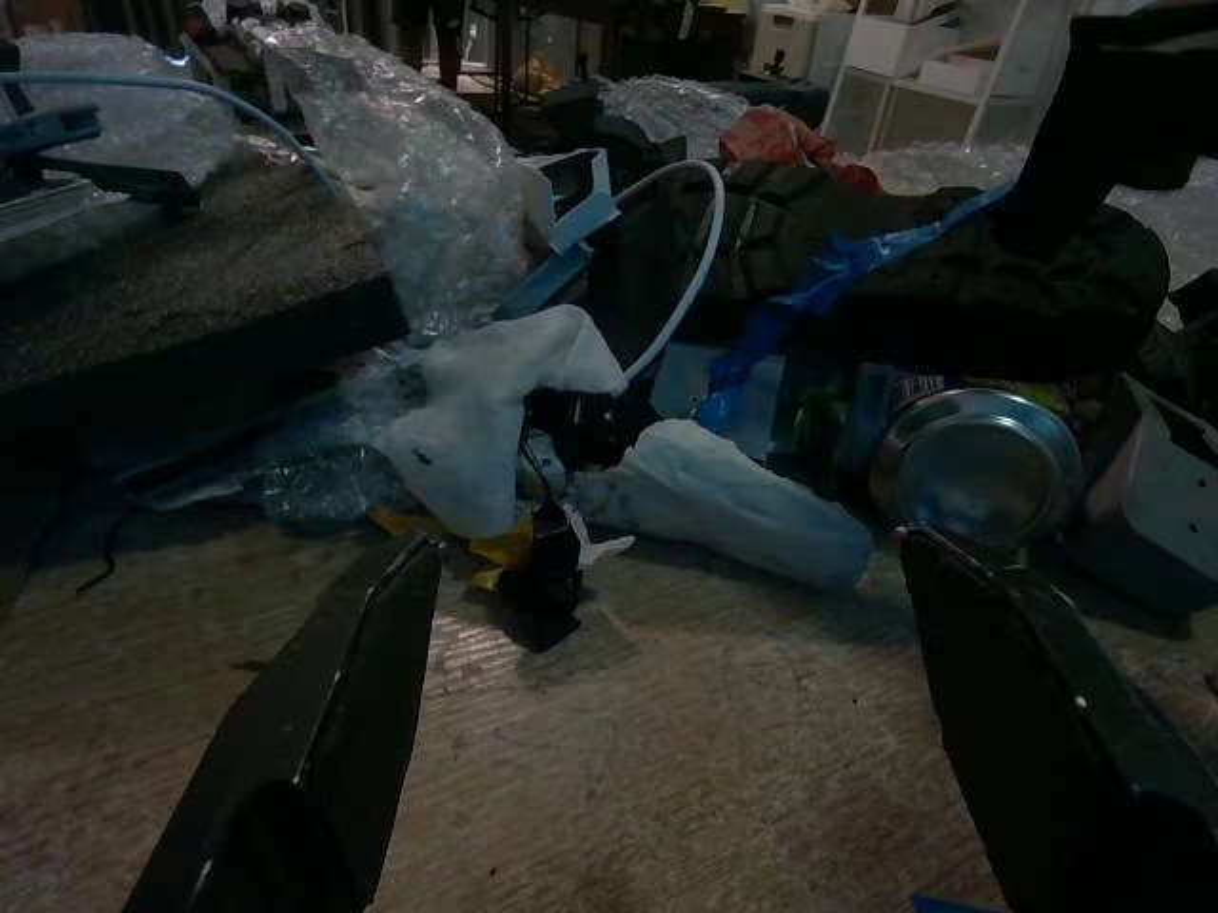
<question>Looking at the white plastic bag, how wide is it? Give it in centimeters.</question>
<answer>About 3.1 cm.</answer>
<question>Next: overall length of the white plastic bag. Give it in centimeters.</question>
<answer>About 7.8 cm.</answer>
